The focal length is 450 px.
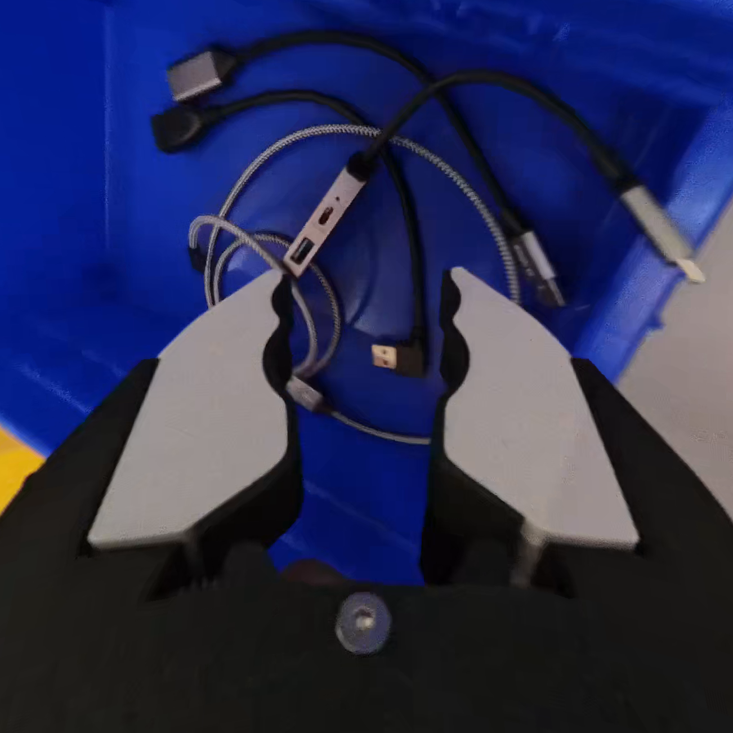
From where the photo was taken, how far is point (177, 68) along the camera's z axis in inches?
7.83

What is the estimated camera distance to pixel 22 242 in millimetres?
240

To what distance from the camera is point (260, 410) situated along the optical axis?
82 mm

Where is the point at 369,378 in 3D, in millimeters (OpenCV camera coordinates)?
(2, 4, 244)

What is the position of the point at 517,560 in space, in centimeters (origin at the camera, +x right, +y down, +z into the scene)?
(2.2, 2.7, 6.9)

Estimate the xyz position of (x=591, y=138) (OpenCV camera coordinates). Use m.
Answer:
(0.063, -0.064, 0.117)

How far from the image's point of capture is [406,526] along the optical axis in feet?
0.720

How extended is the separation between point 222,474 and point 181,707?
1.15 inches

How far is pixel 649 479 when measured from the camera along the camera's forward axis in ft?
0.233

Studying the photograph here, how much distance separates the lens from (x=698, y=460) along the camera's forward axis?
19.5 cm

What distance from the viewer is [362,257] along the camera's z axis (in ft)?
0.703

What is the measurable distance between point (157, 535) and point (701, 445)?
20.9cm

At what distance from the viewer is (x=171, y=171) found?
238 millimetres

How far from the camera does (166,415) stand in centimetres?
8.1

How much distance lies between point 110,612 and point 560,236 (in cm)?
17.7
